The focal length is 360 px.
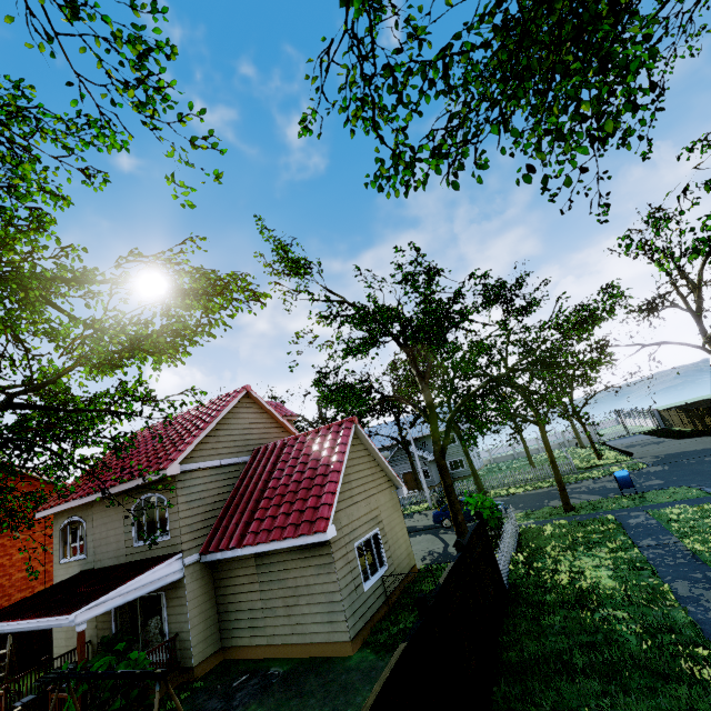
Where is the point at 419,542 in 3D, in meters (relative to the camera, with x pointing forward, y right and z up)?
(20.17, 3.62, -10.62)

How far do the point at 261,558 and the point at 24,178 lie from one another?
1265 cm

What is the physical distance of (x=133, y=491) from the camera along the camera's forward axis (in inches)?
523

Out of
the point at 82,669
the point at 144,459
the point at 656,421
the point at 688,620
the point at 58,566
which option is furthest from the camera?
the point at 656,421

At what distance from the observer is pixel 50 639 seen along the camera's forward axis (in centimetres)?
1622

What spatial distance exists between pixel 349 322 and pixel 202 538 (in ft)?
35.1

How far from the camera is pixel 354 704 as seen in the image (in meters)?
7.66

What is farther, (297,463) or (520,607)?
(297,463)

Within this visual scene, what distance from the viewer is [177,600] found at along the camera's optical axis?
1152cm

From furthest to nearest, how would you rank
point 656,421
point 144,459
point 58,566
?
point 656,421 > point 58,566 > point 144,459

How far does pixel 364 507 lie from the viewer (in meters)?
13.1

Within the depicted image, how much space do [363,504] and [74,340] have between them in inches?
406

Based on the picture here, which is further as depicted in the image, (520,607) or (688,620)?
(520,607)

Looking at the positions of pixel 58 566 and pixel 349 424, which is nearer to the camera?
pixel 349 424

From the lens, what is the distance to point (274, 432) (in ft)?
58.5

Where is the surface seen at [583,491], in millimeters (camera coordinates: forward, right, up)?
(22484, 14439, -8607)

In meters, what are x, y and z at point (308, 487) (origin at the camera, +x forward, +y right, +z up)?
(12.07, -1.60, -4.47)

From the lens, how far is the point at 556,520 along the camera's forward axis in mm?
17688

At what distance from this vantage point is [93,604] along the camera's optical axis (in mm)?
9289

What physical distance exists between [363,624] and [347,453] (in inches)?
198

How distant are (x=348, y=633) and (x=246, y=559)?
408 centimetres

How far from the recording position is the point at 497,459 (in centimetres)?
5181

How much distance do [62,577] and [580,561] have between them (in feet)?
65.0
